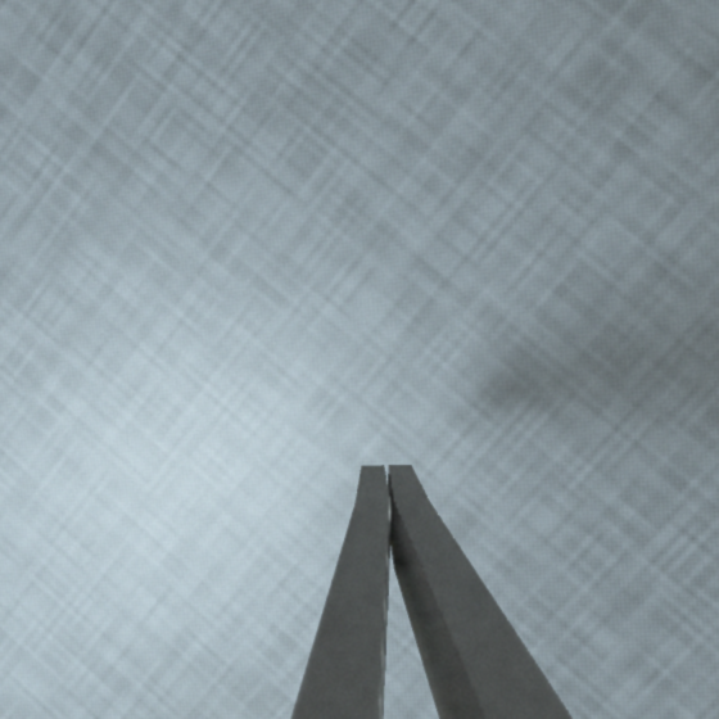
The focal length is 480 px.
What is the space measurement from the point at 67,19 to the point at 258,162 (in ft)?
0.354

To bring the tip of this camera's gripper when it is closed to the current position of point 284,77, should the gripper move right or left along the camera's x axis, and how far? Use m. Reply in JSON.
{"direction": "left", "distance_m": 0.039}

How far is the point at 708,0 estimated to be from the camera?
0.604 feet

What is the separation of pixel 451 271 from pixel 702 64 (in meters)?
0.123

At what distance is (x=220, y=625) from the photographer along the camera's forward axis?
0.715ft

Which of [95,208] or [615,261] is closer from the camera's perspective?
[615,261]

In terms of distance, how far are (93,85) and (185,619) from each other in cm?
24.4

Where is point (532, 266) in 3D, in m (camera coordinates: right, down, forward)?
(0.071, -0.038, 0.196)

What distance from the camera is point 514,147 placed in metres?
0.194

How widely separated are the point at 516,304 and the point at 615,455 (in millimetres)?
74

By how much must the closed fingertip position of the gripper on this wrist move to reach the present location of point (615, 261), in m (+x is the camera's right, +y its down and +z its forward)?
(0.096, -0.078, 0.057)

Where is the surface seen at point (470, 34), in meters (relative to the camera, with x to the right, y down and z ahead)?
(0.045, -0.132, 0.194)

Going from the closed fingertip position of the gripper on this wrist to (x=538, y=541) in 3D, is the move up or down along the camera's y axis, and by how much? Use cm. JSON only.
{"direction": "down", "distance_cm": 3.8}

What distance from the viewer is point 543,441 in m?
0.199

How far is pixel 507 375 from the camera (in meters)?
0.199

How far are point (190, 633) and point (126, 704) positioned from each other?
0.159 ft

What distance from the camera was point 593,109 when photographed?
190 mm

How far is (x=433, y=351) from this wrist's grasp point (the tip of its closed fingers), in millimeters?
82

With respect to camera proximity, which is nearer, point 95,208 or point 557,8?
point 557,8

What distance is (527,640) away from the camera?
8.02 inches

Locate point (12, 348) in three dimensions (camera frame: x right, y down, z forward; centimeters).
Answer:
(-16.1, -0.5, 22.2)

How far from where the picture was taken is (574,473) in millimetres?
198

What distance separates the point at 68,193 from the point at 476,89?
0.183 metres

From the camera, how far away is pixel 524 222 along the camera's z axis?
0.640 feet
